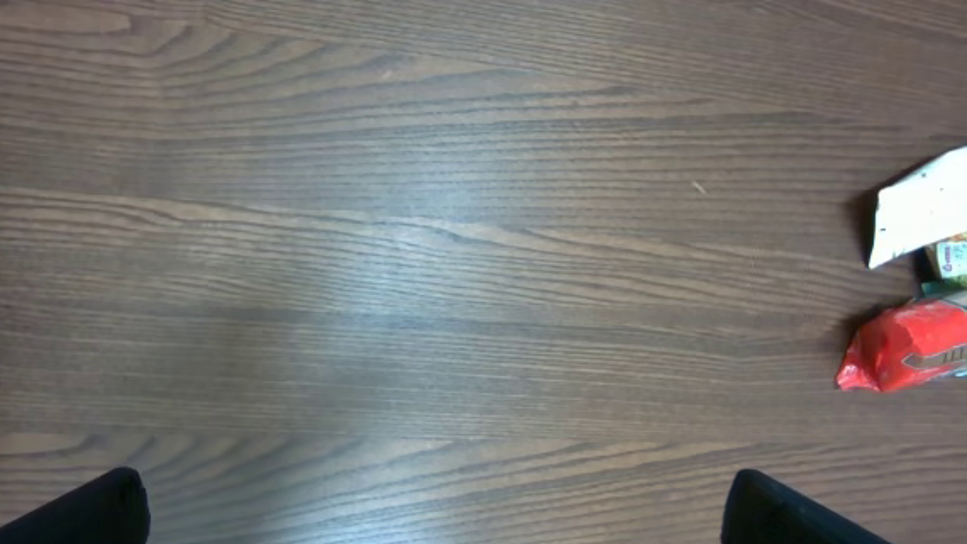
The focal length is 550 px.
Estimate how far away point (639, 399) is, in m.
0.439
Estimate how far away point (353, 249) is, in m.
0.397
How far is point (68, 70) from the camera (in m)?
0.362
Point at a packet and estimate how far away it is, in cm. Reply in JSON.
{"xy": [908, 348], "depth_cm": 41.2}
